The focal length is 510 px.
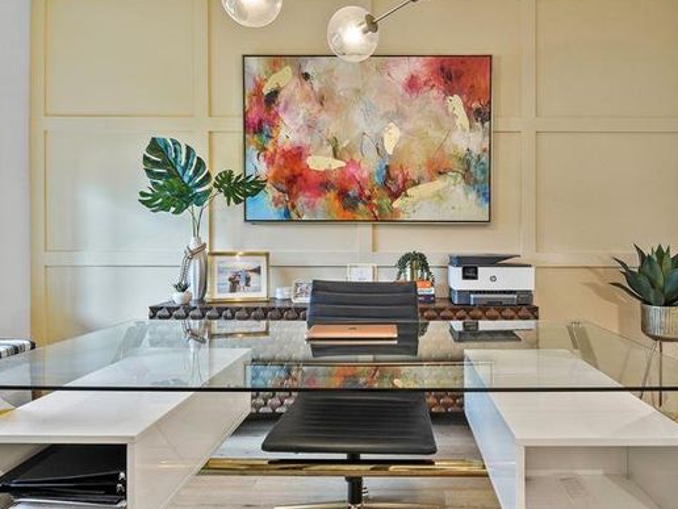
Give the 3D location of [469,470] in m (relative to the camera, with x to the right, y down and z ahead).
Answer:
(0.44, 0.71, 1.66)

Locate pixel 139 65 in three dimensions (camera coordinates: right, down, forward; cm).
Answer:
(-127, -127, 368)

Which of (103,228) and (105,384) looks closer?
(105,384)

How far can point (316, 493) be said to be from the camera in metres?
2.36

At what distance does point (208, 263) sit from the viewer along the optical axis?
344 centimetres

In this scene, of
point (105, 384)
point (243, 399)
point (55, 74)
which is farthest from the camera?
point (55, 74)

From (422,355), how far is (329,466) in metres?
0.50

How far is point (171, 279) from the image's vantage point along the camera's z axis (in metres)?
3.72

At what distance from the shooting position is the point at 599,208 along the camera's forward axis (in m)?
3.19

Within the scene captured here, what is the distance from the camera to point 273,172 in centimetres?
351

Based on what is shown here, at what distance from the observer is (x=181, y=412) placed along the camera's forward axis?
5.03 feet

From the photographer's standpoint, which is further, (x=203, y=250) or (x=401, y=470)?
(x=203, y=250)

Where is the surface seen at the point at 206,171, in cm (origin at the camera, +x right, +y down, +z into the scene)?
(-79, -52, 341)

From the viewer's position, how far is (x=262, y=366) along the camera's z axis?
4.99 feet

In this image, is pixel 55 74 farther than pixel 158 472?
Yes

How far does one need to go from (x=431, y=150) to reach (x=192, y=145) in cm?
159

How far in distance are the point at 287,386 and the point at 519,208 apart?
2.47 m

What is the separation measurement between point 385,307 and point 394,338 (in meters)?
0.48

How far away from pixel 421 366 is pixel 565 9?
290 cm

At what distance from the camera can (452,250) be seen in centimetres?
337

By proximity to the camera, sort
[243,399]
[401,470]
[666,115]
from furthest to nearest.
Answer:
[666,115] → [243,399] → [401,470]

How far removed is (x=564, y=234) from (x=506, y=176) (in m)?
0.55

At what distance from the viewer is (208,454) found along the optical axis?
167 centimetres
